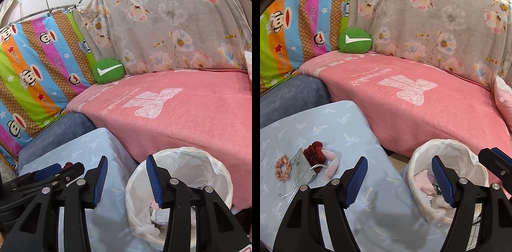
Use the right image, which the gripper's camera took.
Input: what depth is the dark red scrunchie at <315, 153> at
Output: 9.2 inches
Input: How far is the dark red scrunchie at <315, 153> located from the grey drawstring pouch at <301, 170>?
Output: 2.5 inches
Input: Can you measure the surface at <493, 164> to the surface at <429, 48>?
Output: 38.2 inches
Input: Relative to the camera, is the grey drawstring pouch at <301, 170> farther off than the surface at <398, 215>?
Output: yes
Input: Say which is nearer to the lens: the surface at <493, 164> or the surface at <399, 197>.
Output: the surface at <493, 164>
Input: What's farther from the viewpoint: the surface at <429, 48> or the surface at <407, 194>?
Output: the surface at <429, 48>
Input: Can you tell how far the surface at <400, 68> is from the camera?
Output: 27.0 inches
